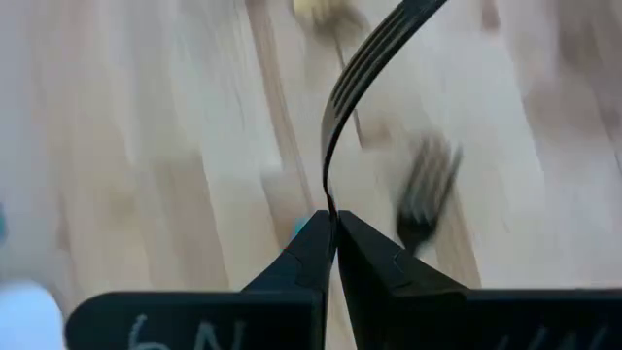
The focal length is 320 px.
Q: Estimate depth: the surface at x=583, y=124. Answer in centimetres.
A: 16.3
Q: Estimate depth: the surface at x=270, y=161. Answer in centimetres.
A: 17.5
Q: Estimate depth: the surface at x=263, y=193. Answer in centimetres.
A: 17.5
Q: Estimate depth: the surface at x=250, y=197. Answer in centimetres.
A: 17.5
Q: Estimate depth: the surface at x=100, y=291. Answer in centimetres.
A: 18.0
